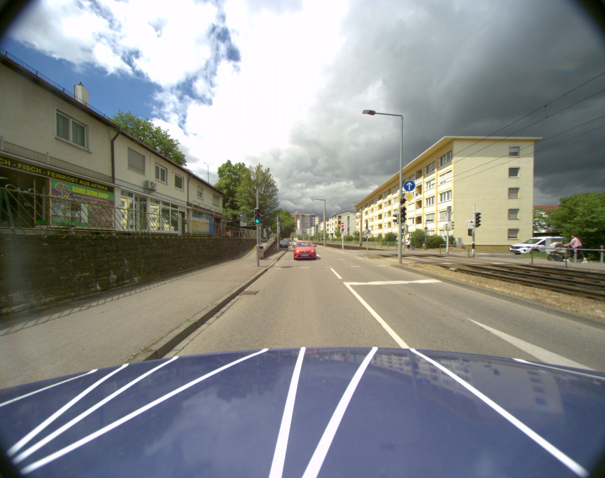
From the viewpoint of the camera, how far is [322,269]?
1187cm

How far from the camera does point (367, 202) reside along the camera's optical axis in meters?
71.1

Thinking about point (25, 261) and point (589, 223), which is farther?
point (589, 223)

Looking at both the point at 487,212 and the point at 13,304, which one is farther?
the point at 487,212

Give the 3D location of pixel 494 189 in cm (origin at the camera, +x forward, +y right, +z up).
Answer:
(2718, 2443, 667)

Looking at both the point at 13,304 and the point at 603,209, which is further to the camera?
the point at 603,209

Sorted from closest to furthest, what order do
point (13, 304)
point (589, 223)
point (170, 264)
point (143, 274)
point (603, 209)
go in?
point (13, 304), point (143, 274), point (170, 264), point (589, 223), point (603, 209)

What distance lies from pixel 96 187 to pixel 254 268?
29.7 feet

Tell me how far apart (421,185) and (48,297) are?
43.1 metres

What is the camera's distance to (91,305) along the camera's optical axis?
498cm

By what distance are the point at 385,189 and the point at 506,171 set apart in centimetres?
2634

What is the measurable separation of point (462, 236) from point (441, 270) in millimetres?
21852

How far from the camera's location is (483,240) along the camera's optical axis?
2733 cm

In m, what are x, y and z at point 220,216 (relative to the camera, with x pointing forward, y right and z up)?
(28.27, -11.03, 3.30)

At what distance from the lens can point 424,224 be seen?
115 feet

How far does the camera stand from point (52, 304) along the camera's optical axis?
4.46 m

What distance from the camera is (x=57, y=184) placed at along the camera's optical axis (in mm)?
9222

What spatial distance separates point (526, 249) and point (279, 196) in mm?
26929

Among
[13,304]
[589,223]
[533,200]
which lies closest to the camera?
[13,304]

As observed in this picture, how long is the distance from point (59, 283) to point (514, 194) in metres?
40.0

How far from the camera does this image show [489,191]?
89.3ft

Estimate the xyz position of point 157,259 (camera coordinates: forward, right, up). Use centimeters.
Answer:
(792, -545, -67)

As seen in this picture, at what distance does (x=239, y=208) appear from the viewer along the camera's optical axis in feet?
114
